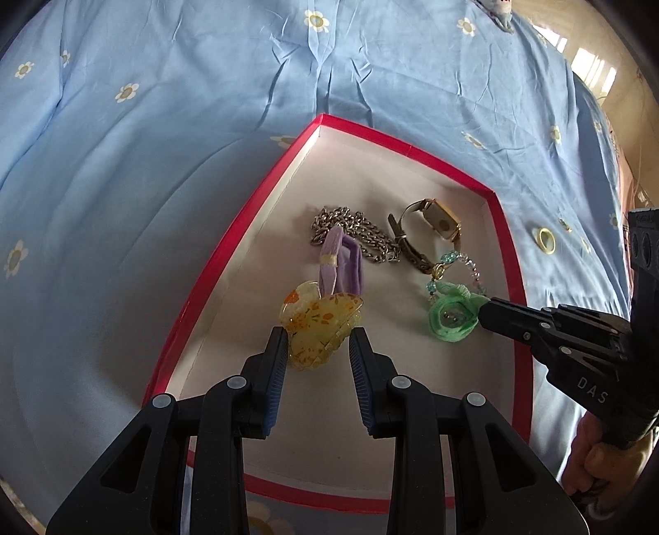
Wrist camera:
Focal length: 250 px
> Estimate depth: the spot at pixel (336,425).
It's 113 millimeters away.
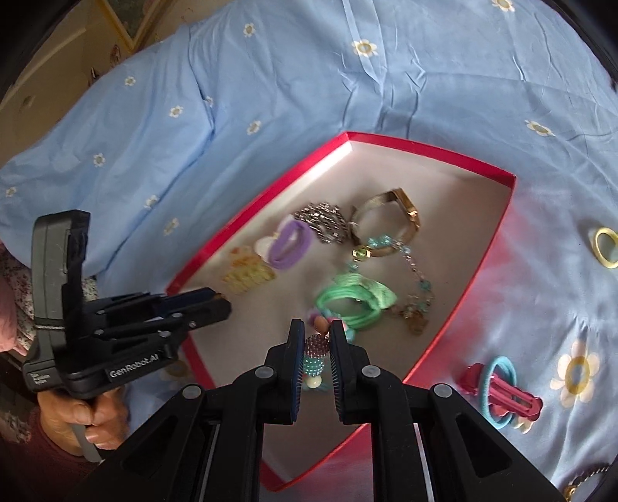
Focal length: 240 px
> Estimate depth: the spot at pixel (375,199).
It's 199 millimeters away.
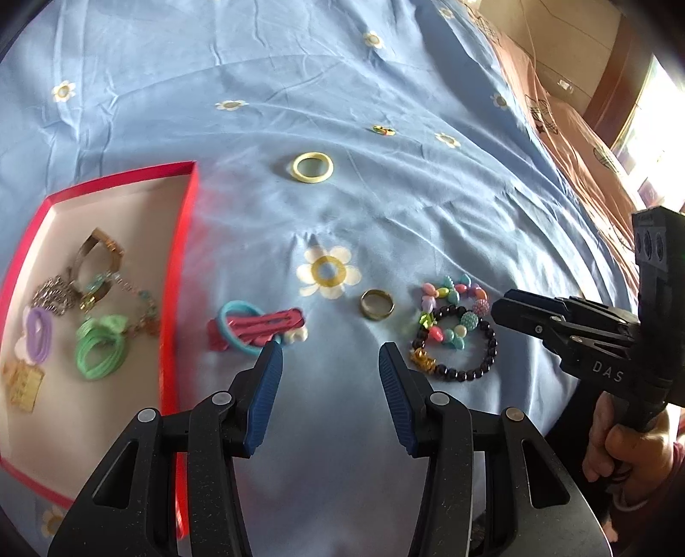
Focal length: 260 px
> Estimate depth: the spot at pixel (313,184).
It's 237 millimeters away.
